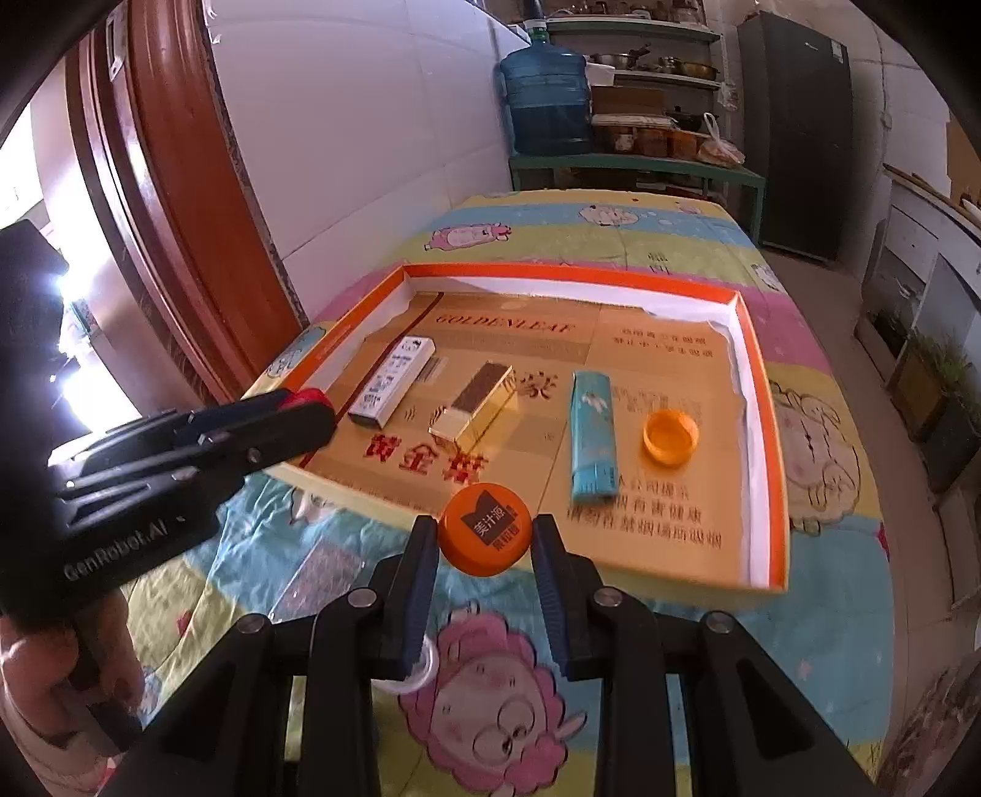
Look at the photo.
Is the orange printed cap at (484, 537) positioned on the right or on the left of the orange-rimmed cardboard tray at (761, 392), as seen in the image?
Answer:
left
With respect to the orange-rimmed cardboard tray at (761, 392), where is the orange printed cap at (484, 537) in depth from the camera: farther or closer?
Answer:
closer
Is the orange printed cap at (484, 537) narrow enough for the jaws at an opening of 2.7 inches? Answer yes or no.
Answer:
yes
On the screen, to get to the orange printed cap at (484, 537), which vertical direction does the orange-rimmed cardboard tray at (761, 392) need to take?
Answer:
down
